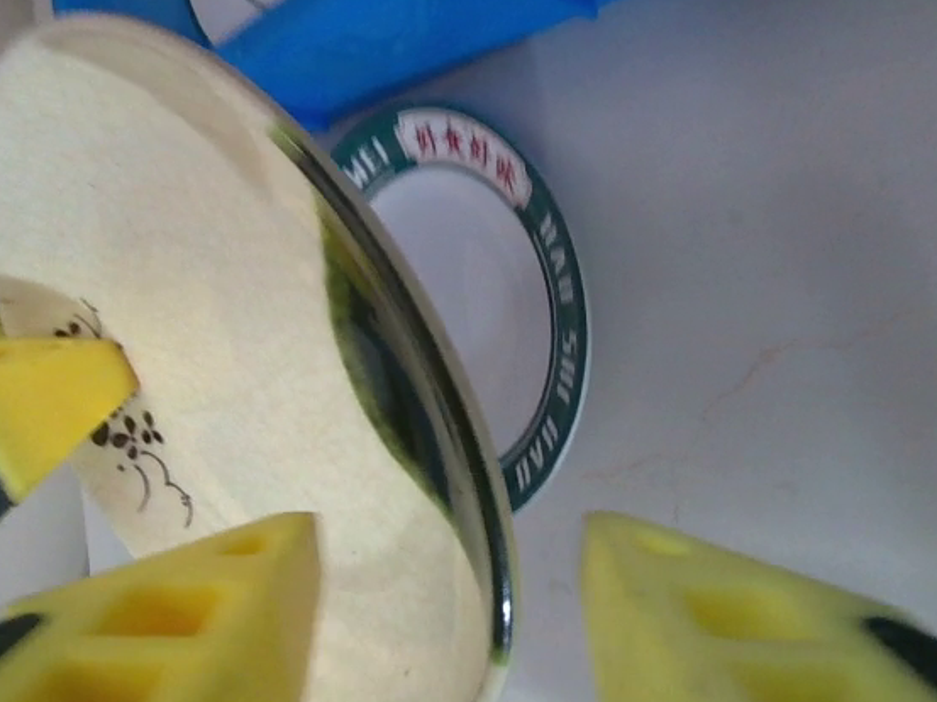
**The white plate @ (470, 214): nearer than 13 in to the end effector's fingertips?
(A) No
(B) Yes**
B

